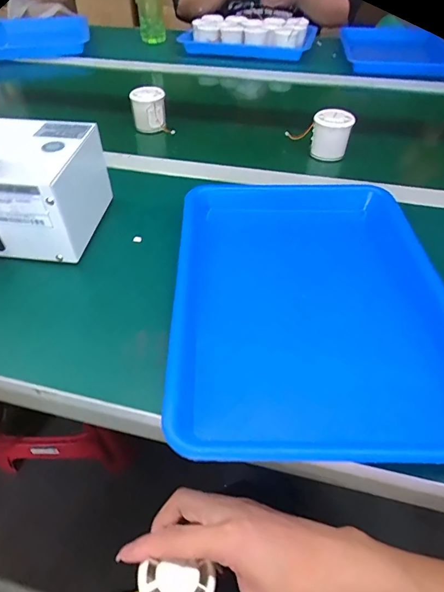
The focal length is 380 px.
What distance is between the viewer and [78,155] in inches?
15.17

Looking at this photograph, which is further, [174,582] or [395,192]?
[395,192]

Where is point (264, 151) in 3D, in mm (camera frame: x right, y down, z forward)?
(77, -266, 695)

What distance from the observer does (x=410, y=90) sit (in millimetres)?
770

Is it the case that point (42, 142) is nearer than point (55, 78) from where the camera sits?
Yes

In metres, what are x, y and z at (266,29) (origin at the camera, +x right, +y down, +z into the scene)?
(0.103, -0.622, 0.876)

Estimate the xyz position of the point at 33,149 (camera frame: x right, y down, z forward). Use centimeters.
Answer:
(-19.5, -15.1, 38.3)

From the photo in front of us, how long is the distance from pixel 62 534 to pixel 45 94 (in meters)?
1.157

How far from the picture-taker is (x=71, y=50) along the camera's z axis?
0.956 m

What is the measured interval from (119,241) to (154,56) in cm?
81.4

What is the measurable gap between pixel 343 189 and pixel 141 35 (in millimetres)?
889

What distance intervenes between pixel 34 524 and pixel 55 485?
97 mm

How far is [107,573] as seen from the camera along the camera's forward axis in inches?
39.28

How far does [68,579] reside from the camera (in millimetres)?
968

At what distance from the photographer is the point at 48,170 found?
35.5 cm

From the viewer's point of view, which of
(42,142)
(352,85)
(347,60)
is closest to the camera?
(42,142)

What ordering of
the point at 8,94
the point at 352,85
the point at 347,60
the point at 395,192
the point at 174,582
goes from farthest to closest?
1. the point at 8,94
2. the point at 347,60
3. the point at 352,85
4. the point at 395,192
5. the point at 174,582

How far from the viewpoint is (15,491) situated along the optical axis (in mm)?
983

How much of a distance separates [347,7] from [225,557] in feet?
4.481

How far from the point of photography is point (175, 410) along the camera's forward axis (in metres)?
0.289

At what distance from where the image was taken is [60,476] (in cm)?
101.6

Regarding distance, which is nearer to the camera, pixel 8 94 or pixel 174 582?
pixel 174 582

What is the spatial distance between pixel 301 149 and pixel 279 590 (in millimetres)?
556
